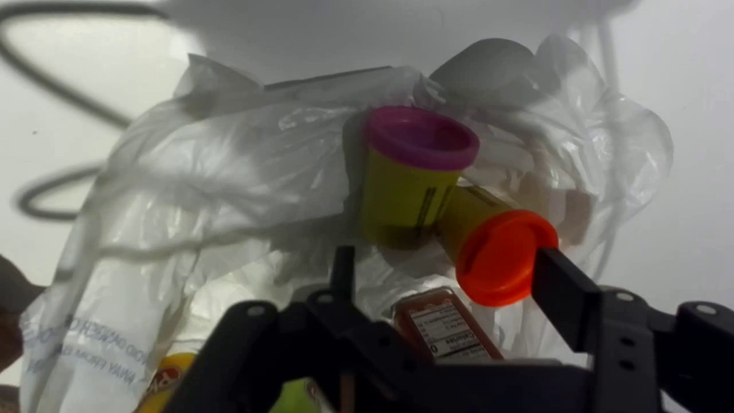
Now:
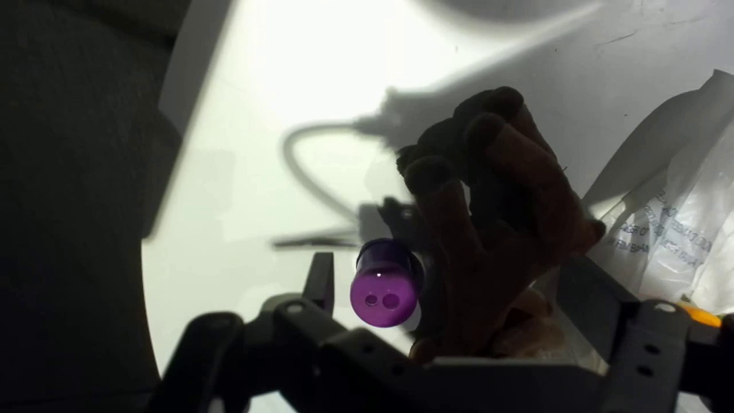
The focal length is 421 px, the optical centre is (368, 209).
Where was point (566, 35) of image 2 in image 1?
out of view
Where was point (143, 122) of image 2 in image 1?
out of view
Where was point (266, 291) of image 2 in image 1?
out of view
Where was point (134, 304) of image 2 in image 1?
out of view
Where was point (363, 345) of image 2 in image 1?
on the gripper
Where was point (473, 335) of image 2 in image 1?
out of view
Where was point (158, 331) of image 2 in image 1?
out of view
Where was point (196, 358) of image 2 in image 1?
on the gripper
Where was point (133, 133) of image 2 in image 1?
out of view
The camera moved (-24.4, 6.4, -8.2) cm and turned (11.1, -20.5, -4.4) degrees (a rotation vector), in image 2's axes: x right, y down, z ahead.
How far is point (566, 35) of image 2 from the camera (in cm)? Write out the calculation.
Match in image 1: out of view, so can't triangulate
Depth ≈ 27.9 cm
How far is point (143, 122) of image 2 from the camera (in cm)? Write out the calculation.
Match in image 1: out of view, so can't triangulate
Depth ≈ 111.4 cm
